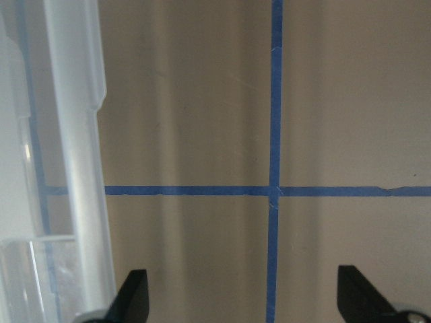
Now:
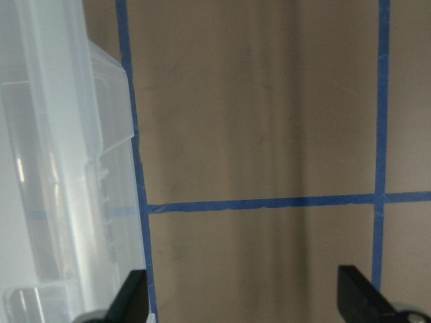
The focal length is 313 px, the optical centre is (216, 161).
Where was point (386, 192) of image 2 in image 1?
[280, 185]
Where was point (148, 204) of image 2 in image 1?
[46, 186]
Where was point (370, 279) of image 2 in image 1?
[266, 272]
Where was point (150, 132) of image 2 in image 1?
[47, 114]
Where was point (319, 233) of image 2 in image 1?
[215, 223]
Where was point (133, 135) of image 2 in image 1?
[30, 115]
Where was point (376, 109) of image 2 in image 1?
[269, 101]
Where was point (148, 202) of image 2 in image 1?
[46, 184]
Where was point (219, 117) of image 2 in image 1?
[115, 102]
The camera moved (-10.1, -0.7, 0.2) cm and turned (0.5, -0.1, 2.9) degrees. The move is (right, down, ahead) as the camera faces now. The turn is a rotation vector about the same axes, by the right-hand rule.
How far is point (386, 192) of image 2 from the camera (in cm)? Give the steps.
Same point in image 1: (280, 185)
Lens distortion: small
Without the rotation = (280, 185) rotated by (-0.5, 0.1, -2.9) degrees = (282, 184)
Disparity in x = 282 - 386 = -104 px
Pixels from centre = 282 - 216 = 66 px
Depth = (focal length * move right - pixels from centre * move ahead) / disparity = (313 * (-10.1) - 66 * 0.2) / (-104) = (-3161.3 - 13.2) / (-104) = -3174.5 / (-104) = 30.5 cm
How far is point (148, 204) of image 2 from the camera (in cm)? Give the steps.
Same point in image 1: (46, 186)
Lens distortion: small
Without the rotation = (46, 186) rotated by (-0.5, 0.1, -2.9) degrees = (48, 197)
Disparity in x = 48 - 148 = -100 px
Pixels from centre = 48 - 216 = -168 px
Depth = (focal length * move right - pixels from centre * move ahead) / disparity = (313 * (-10.1) - (-168) * 0.2) / (-100) = (-3161.3 - (-33.6)) / (-100) = -3127.7 / (-100) = 31.3 cm
